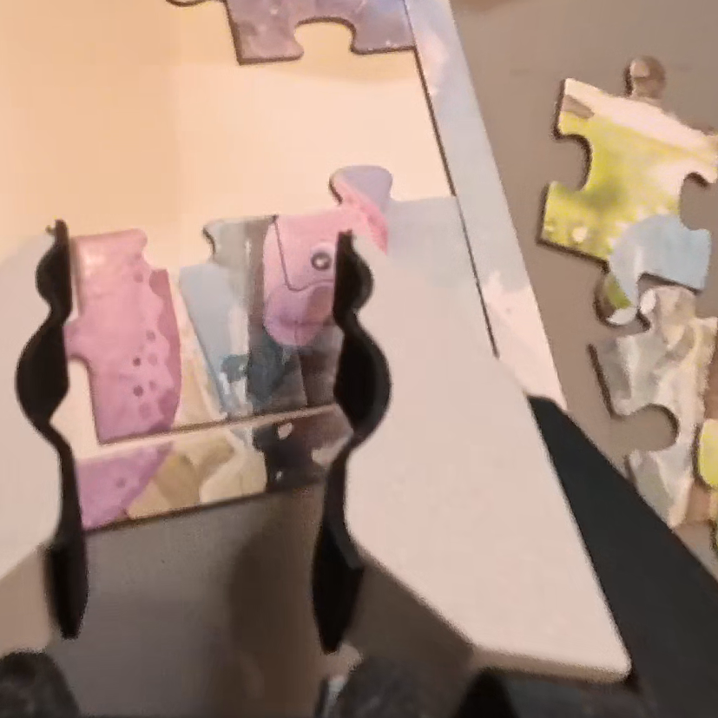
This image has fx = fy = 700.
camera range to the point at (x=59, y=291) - 11.3 centimetres.
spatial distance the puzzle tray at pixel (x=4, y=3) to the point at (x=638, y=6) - 17.1 centimetres.
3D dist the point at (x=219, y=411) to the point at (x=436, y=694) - 9.0 centimetres.
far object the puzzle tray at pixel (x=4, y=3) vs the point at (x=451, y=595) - The puzzle tray at pixel (x=4, y=3).
